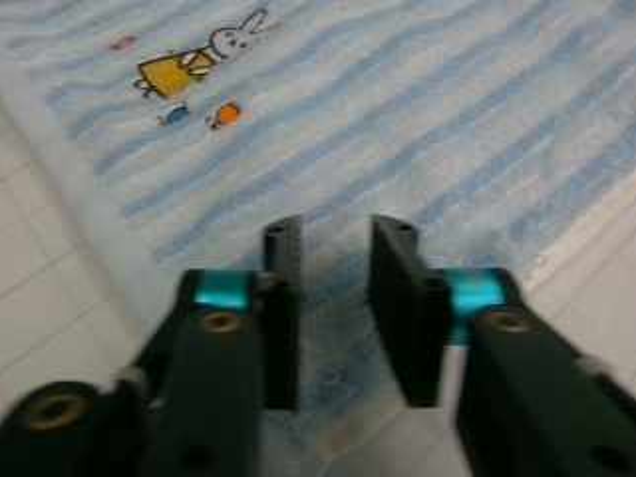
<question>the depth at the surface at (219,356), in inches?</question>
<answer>2.4 inches</answer>
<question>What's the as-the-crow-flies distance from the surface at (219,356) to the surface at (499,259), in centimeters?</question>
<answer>8.5 centimeters</answer>
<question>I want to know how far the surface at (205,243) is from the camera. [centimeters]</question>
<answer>12.0 centimeters</answer>
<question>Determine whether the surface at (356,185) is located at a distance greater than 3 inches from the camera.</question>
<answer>yes</answer>
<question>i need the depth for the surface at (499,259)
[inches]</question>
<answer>4.6 inches</answer>
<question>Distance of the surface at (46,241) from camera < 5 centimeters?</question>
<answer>no</answer>
